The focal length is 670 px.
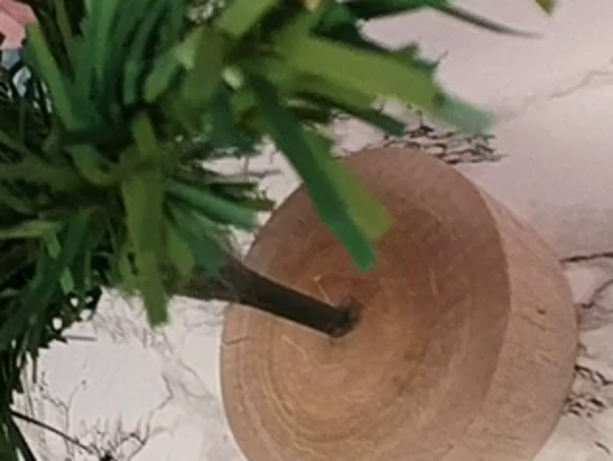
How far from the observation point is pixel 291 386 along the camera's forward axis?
0.198 meters

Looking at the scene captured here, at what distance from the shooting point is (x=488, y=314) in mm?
162

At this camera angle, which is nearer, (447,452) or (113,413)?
(447,452)

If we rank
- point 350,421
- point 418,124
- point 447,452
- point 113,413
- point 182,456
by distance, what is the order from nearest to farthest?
point 447,452 < point 350,421 < point 418,124 < point 182,456 < point 113,413

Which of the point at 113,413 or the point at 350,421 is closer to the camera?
the point at 350,421

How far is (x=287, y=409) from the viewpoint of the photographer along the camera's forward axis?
0.195 m

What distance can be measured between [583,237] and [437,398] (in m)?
0.077

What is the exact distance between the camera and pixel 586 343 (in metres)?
0.188

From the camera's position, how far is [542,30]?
0.771ft

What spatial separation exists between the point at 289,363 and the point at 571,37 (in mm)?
152

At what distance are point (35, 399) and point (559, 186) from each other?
1.195ft

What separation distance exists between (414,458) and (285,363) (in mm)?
57

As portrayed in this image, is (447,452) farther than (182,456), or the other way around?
(182,456)

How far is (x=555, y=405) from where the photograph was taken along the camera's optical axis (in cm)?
18.2

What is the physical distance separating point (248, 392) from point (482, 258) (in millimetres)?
89

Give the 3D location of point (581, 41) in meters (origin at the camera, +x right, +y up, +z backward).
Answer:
(0.100, 0.067, -0.221)

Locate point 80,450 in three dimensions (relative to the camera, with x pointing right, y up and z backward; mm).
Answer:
(-130, -129, -360)

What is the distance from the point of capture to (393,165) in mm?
200

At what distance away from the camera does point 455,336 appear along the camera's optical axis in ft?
0.543

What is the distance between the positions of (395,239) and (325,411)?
5.2 centimetres

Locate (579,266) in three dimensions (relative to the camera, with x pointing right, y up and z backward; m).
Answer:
(0.086, -0.010, -0.198)

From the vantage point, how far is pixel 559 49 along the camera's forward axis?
22.7cm

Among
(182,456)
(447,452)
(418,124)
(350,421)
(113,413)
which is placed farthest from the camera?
(113,413)
